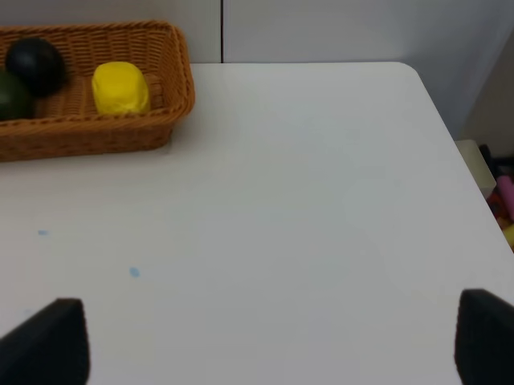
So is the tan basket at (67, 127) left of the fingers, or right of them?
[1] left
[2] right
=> 1
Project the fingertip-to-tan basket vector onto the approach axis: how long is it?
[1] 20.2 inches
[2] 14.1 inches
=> 2
